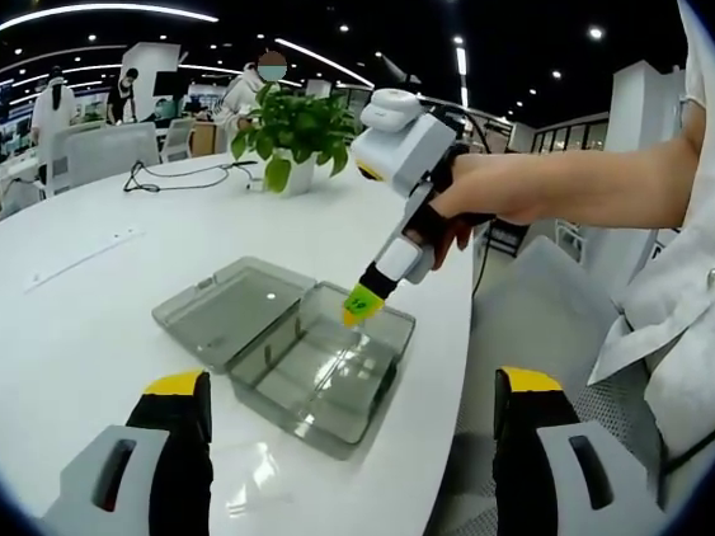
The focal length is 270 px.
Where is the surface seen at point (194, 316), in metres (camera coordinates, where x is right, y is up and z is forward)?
(-0.166, -0.052, 0.236)

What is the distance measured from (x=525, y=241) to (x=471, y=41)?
10.307 ft

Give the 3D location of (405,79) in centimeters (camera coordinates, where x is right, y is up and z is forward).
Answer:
(43.3, 162.7, 187.8)

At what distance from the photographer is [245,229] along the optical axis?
47.8cm

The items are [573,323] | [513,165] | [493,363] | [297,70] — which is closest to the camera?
[513,165]

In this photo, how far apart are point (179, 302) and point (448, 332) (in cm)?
33.2

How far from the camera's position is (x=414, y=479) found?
0.539ft

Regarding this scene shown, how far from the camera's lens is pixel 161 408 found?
0.062 meters

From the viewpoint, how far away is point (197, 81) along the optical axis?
3.606 meters

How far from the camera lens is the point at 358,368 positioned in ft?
0.859

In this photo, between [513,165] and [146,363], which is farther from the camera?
[146,363]

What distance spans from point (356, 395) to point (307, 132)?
1.938 ft

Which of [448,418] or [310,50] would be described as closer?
[448,418]

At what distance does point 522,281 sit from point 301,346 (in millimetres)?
305

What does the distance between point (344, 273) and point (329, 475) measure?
0.296 meters

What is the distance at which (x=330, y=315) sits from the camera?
0.314 m

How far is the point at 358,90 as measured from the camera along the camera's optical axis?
15.037 ft

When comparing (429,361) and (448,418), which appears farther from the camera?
(429,361)

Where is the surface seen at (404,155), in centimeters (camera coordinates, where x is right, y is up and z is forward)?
(3.4, 8.1, 17.9)

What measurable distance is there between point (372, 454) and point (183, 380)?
0.170 meters

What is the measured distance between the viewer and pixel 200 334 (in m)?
0.218

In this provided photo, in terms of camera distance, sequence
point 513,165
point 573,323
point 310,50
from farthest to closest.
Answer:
point 310,50
point 573,323
point 513,165

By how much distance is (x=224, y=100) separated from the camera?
1.205 m
